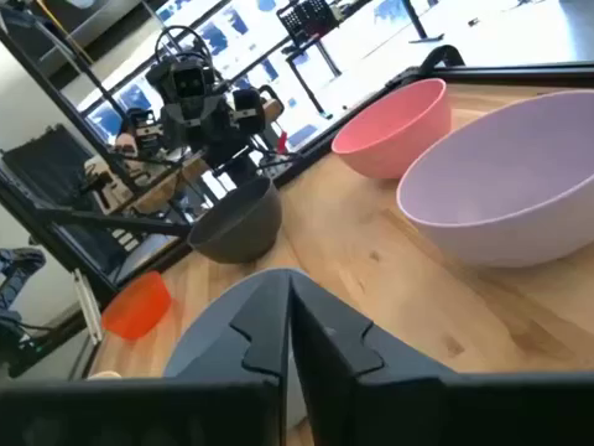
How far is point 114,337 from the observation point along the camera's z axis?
0.65m

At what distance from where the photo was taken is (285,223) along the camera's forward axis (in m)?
0.62

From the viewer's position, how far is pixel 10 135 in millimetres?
3351

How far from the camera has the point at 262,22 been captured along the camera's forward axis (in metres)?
3.57

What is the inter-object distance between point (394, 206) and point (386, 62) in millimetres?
3710

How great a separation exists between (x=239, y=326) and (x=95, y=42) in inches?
163.20

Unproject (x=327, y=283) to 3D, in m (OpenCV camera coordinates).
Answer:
(0.031, 0.063, 0.430)

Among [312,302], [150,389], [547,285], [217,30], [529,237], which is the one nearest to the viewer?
[150,389]

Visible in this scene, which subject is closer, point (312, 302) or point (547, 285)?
point (312, 302)

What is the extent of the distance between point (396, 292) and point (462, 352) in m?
0.09

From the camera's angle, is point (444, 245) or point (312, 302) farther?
point (444, 245)

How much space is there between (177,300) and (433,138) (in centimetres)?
43.2

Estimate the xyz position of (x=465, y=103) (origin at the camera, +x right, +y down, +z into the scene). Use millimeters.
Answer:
(234, -167, 584)

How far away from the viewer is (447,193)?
353 mm

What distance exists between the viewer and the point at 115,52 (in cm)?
349.5

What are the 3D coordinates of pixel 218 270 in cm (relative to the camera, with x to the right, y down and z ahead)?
(-12.3, 7.4, 62.0)

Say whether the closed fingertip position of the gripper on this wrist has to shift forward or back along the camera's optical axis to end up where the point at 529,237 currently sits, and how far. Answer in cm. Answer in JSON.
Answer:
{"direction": "forward", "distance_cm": 13.5}

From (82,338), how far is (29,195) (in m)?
0.29

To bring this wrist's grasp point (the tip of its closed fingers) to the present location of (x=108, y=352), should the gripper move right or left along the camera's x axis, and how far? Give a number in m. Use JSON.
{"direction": "left", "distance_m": 0.300}

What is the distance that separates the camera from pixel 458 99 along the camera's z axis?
0.61 m

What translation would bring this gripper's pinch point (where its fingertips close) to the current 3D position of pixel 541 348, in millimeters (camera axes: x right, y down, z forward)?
(144, 56, 142)

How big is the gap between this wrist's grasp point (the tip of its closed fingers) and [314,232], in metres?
0.43

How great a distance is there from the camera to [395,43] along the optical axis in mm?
3779

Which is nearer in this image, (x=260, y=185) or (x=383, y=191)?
(x=383, y=191)

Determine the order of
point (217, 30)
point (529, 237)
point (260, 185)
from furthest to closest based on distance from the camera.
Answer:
point (217, 30), point (260, 185), point (529, 237)

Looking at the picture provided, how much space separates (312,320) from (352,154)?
0.42 meters

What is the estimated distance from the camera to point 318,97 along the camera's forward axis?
3.83 metres
